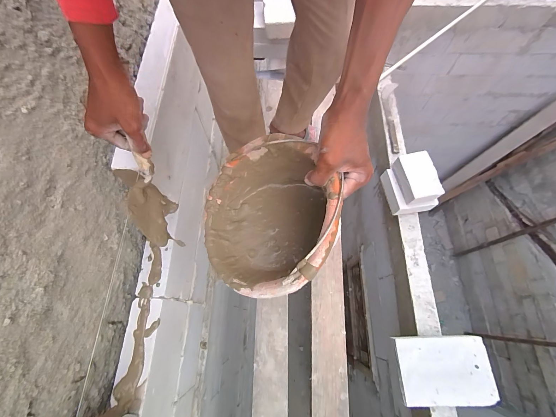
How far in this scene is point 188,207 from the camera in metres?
0.795

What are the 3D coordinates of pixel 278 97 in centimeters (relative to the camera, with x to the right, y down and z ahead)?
(0.0, -54.9, 126.5)

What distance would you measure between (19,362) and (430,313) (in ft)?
3.940

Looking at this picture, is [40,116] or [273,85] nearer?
[40,116]

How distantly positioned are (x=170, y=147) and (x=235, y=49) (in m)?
0.298

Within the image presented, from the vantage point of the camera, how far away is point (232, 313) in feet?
4.951

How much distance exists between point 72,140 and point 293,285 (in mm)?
521

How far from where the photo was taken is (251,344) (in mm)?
2141

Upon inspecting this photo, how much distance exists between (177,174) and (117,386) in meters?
0.517

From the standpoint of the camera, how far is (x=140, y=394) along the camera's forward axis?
0.550m

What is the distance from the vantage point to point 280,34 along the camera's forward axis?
1.294m

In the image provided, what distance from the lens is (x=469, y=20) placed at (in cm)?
192.1

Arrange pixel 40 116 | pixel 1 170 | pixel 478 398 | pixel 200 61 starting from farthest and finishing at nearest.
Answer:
1. pixel 478 398
2. pixel 200 61
3. pixel 40 116
4. pixel 1 170

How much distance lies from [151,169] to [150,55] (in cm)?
39.0

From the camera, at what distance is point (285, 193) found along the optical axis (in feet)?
1.678

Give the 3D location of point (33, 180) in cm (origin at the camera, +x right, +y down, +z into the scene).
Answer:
(-41.2, -4.8, 43.0)

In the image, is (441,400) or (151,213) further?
(441,400)

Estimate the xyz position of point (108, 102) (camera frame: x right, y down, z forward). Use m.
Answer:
(-0.242, -0.152, 0.367)

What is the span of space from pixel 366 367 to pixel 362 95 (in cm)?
183.5

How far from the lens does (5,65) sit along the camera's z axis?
387 millimetres

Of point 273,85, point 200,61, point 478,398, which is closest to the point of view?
point 200,61

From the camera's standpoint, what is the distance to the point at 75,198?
0.520 metres

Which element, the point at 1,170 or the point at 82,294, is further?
the point at 82,294
